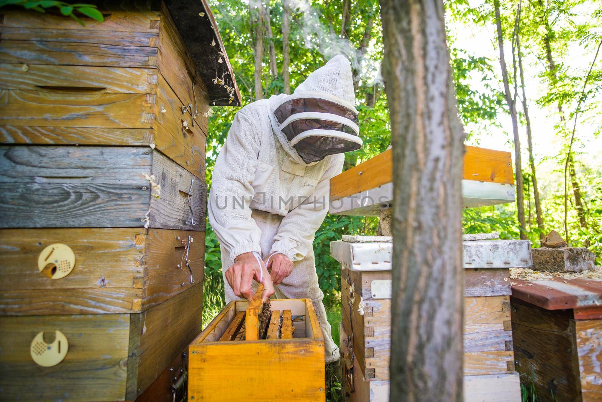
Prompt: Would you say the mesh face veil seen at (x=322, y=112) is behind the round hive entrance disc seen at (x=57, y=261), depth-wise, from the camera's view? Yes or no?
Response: yes

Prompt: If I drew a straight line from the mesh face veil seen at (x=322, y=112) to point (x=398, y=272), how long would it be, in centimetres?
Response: The distance is about 80 centimetres.

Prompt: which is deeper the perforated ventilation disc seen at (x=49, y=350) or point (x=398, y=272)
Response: My answer is the perforated ventilation disc seen at (x=49, y=350).

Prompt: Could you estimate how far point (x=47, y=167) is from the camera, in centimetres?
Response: I'd estimate 90 centimetres.

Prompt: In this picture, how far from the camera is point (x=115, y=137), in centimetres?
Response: Roughly 93 centimetres from the viewpoint.

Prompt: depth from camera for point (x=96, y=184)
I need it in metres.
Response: Its depth is about 0.91 metres.

